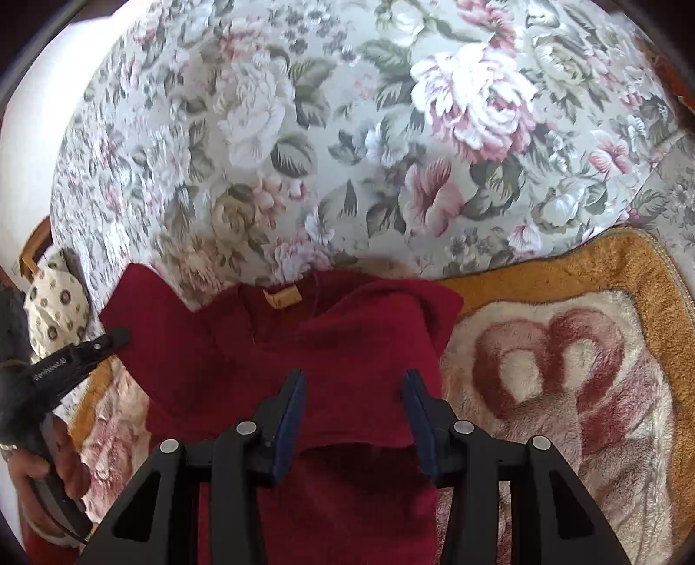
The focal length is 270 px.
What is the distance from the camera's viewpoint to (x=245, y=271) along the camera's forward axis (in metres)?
0.304

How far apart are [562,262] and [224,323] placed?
405 millimetres

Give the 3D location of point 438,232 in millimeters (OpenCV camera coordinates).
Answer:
(81, -70, 231)

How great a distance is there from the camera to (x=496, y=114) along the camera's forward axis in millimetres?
161

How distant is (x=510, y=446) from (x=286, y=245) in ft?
0.861

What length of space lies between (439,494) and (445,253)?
0.207 metres

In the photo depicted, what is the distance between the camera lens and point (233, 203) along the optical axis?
26.4 cm

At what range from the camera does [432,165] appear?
201mm

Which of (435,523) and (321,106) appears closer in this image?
(435,523)

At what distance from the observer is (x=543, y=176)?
0.170 metres

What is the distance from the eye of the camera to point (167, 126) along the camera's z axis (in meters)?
0.233

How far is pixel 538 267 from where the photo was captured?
21.1 cm

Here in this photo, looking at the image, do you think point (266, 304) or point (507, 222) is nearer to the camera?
point (507, 222)

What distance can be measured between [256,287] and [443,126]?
0.883ft

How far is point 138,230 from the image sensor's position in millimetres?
330

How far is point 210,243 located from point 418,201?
0.243m

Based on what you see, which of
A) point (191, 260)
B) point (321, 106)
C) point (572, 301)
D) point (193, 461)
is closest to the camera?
point (193, 461)

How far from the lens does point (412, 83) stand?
0.172 meters

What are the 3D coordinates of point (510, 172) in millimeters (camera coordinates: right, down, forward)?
(140, -118, 181)

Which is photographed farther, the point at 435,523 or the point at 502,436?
the point at 502,436

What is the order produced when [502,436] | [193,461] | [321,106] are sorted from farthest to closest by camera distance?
[321,106]
[502,436]
[193,461]

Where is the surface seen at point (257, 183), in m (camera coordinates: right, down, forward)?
(-0.097, -0.131, 0.248)

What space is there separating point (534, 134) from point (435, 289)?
0.174m
